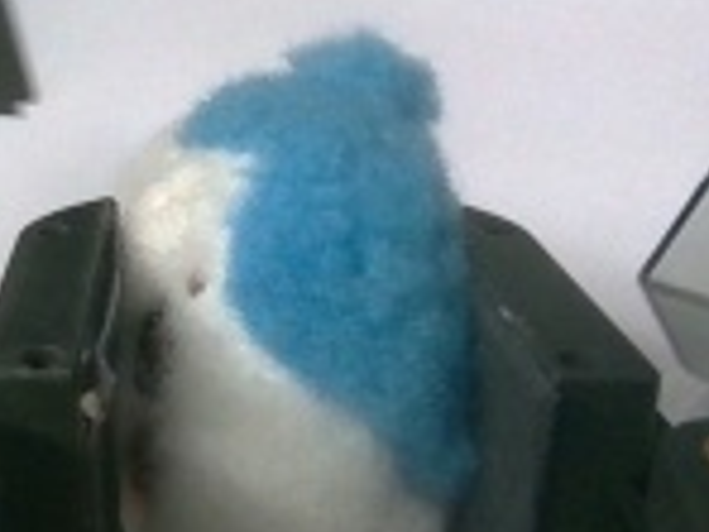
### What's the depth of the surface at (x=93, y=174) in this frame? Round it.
0.38 metres

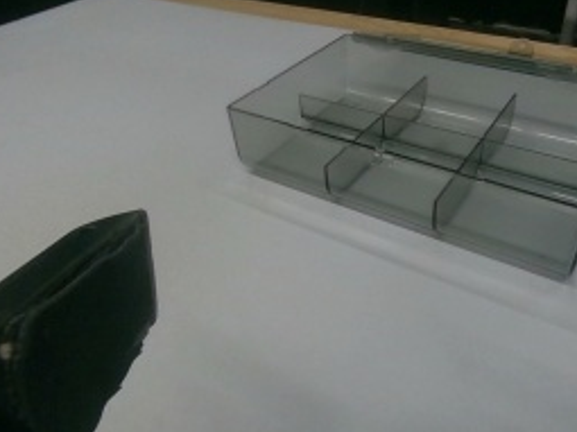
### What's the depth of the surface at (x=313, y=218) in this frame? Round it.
0.25 metres

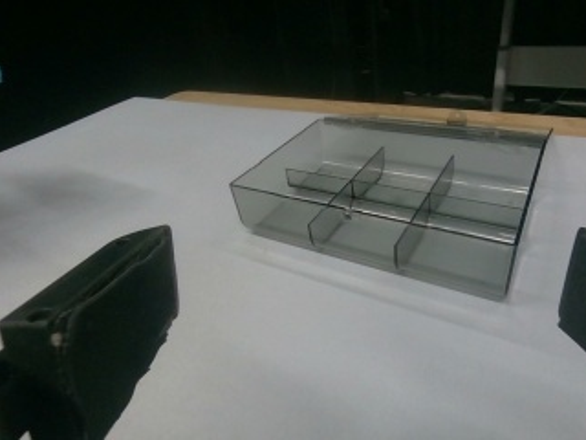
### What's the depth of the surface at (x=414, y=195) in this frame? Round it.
0.29 metres

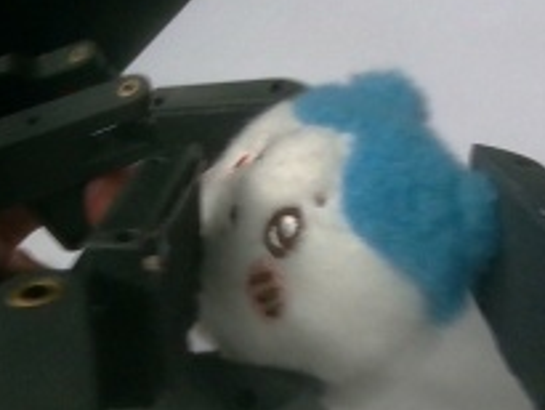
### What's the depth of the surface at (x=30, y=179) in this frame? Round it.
0.13 metres

